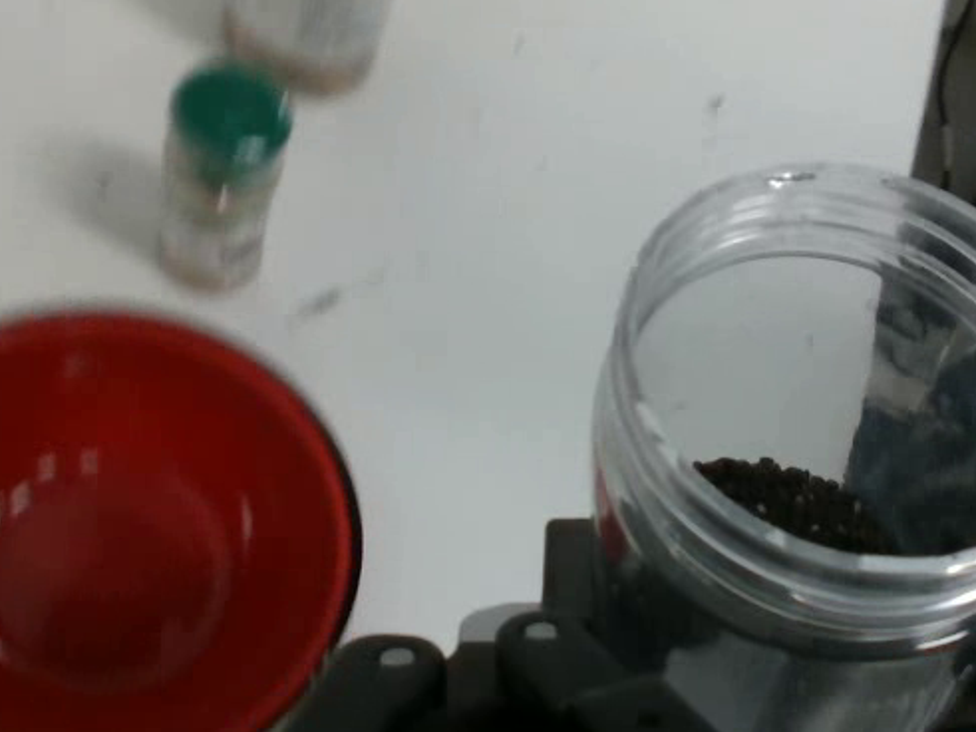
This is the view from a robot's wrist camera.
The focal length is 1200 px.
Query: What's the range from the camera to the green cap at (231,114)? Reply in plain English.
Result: The camera is 374 mm from the green cap at (231,114).
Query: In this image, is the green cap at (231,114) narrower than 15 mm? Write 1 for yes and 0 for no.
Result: 0
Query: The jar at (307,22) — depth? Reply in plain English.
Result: Approximately 446 mm.
